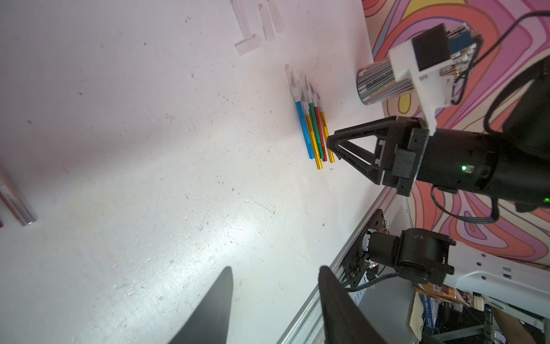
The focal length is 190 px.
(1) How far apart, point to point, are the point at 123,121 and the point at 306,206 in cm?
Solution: 26.4 centimetres
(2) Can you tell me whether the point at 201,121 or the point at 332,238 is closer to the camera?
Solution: the point at 201,121
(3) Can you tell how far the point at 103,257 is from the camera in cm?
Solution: 16.0 centimetres
